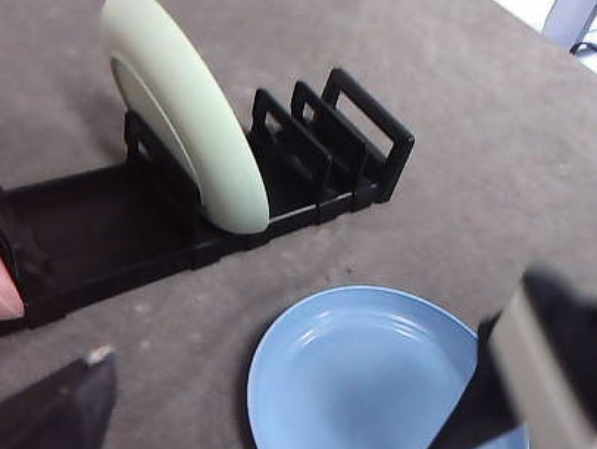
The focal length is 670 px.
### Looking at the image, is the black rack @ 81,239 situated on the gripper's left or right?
Left, I think.

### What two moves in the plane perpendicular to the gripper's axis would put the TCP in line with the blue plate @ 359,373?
You'd move 8 mm left and 218 mm down.

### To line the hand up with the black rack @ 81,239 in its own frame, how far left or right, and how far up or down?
The gripper should go 218 mm left and 131 mm down.

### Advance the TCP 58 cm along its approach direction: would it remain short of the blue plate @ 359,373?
No

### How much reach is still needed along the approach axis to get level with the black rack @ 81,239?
Something like 359 mm.

